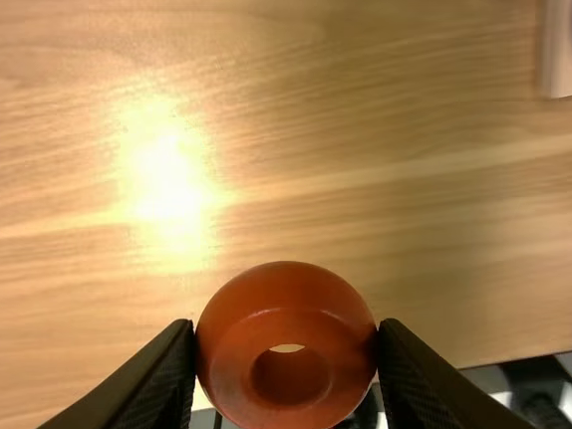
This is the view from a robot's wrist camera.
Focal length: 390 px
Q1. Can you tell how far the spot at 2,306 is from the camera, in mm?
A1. Looks like 258 millimetres.

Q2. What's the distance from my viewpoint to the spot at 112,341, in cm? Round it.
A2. It's roughly 28 centimetres from the lens.

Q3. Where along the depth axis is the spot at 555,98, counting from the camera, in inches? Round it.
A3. Maybe 9 inches.

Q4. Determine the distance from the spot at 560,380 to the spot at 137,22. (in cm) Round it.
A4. Approximately 42 centimetres.

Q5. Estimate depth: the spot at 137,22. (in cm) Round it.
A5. Maybe 20 centimetres.

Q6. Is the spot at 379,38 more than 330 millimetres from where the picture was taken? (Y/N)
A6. N

